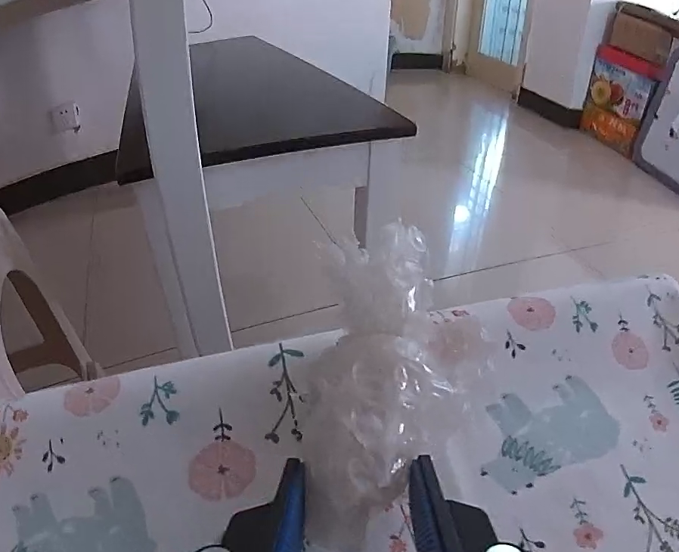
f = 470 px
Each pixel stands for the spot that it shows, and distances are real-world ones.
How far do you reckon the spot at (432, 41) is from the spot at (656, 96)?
Roughly 1.61 m
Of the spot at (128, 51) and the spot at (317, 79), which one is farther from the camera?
The spot at (128, 51)
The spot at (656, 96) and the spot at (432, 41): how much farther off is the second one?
Roughly 1.19 m
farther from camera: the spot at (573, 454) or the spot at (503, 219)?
The spot at (503, 219)
